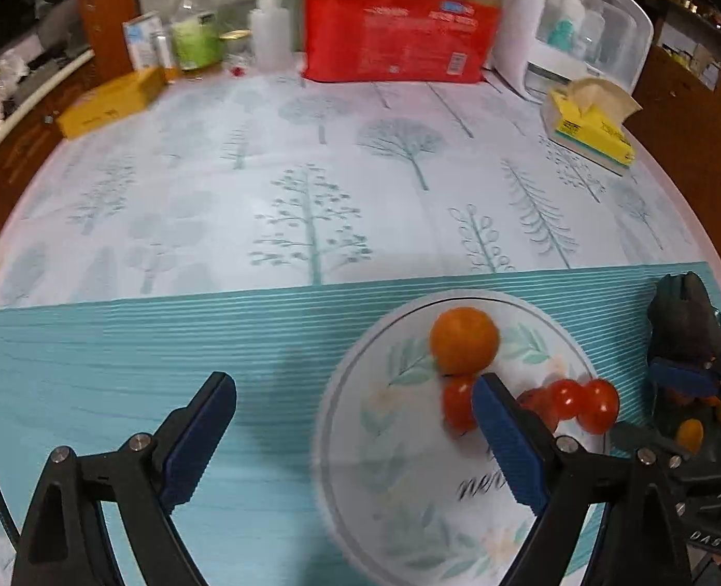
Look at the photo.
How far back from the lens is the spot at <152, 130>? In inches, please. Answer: About 12.0 inches
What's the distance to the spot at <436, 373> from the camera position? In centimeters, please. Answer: About 18.1 centimeters
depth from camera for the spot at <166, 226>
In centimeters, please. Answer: About 22.5 centimeters
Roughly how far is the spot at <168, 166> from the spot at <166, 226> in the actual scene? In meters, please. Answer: About 0.093 meters
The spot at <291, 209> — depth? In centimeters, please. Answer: About 23.8 centimeters
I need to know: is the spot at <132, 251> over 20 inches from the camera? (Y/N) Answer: N
